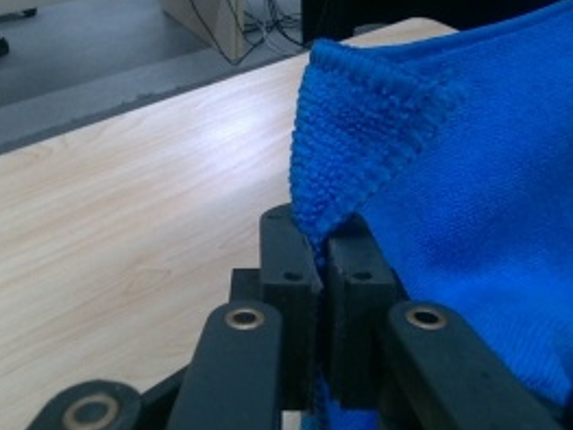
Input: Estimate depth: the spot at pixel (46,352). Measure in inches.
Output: Its depth is about 10.2 in.
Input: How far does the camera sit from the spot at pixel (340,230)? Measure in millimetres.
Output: Maybe 103 mm.
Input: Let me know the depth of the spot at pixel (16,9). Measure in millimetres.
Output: The camera is 1234 mm from the spot at pixel (16,9).
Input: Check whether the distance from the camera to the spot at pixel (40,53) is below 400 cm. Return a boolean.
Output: true
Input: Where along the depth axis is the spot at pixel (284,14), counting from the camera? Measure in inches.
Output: Its depth is about 80.4 in.
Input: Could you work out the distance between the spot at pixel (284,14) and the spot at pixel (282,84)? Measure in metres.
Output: The distance is about 1.719 m.
